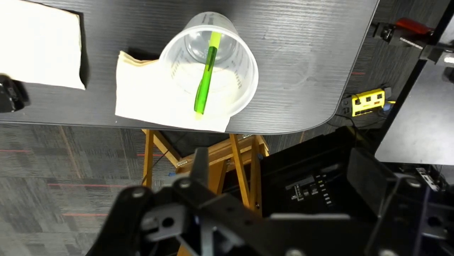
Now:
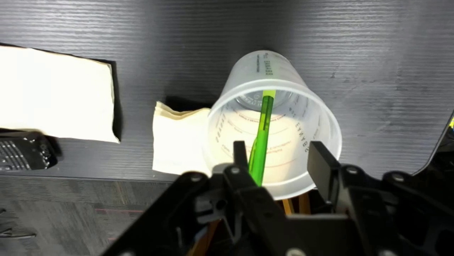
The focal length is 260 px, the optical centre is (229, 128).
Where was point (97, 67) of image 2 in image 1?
[65, 17]
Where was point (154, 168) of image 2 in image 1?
[116, 113]
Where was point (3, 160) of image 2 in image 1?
out of view
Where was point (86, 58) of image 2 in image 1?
[55, 7]
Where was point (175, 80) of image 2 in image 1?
[137, 34]
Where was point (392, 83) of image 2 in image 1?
[307, 46]
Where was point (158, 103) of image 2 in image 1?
[121, 52]
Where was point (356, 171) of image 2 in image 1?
on the gripper
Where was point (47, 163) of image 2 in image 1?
[14, 106]
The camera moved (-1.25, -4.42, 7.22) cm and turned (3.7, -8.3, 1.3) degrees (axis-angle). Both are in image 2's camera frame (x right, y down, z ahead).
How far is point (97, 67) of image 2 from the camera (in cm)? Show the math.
Same point in image 1: (65, 17)
Lens distortion: small
With the camera's turn undone = (65, 17) rotated by (-3.7, 8.3, -1.3) degrees = (115, 47)
Parallax in y = 47 - 67 = -20 px
Pixels from centre = 47 - 128 = -81 px
Depth = (focal length * move down - pixels from centre * move ahead) / parallax = (260 * (-4.42) - (-81) * 7.22) / (-20) = (-1149.2 - (-584.82)) / (-20) = -564.38 / (-20) = 28.2 cm
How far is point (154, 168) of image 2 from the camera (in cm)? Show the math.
Same point in image 1: (116, 113)
Lens distortion: small
With the camera's turn undone = (116, 113) rotated by (-3.7, 8.3, -1.3) degrees = (158, 132)
Parallax in y = 132 - 168 = -36 px
Pixels from centre = 132 - 128 = 4 px
Depth = (focal length * move down - pixels from centre * move ahead) / parallax = (260 * (-4.42) - 4 * 7.22) / (-36) = (-1149.2 - 28.88) / (-36) = -1178.08 / (-36) = 32.7 cm
